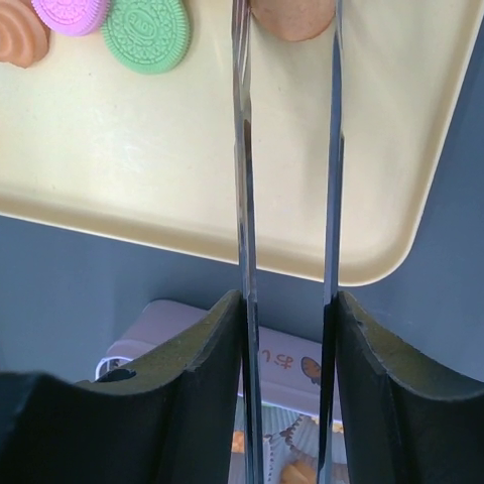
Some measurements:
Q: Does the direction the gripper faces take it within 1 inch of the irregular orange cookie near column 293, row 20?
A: no
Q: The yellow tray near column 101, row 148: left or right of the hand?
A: left
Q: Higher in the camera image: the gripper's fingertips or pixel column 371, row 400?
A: the gripper's fingertips
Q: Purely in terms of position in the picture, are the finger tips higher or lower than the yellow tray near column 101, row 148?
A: lower
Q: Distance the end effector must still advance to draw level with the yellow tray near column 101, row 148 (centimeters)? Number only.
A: 10.6
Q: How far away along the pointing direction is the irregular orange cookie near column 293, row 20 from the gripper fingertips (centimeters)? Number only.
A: 11.3
